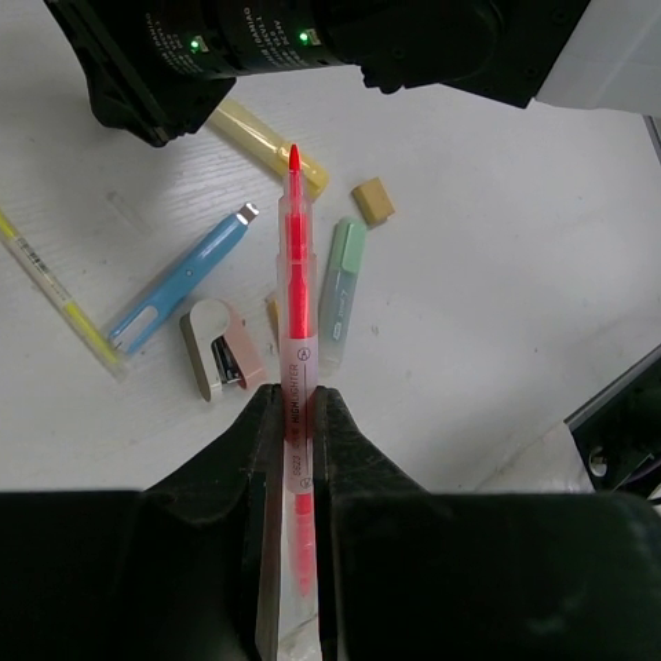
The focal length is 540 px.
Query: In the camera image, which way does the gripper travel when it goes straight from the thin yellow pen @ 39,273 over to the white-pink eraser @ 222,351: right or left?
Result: Right.
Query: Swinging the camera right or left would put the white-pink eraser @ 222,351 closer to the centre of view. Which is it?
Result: Left.
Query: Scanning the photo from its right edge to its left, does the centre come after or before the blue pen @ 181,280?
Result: Before.
